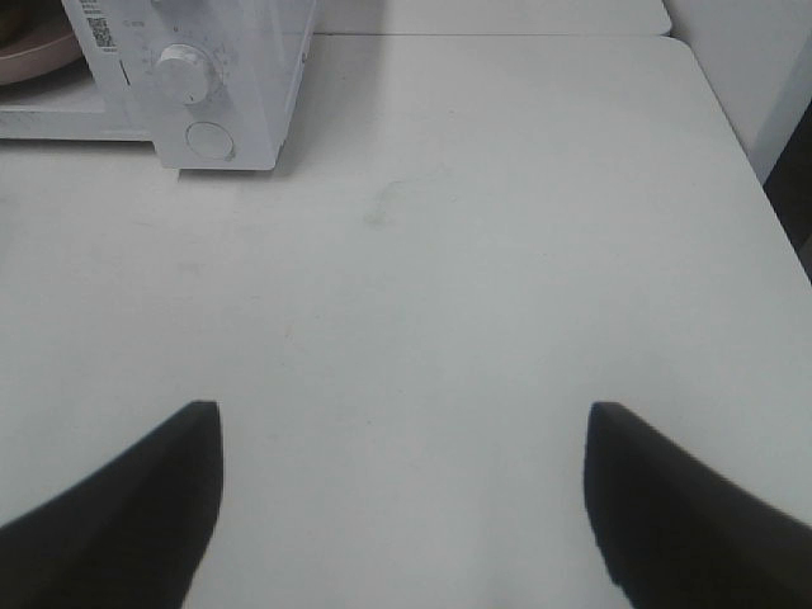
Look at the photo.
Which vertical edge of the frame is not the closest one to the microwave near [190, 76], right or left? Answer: right
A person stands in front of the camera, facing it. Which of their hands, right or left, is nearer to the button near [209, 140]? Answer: right
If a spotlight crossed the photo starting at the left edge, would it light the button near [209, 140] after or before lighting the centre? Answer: before
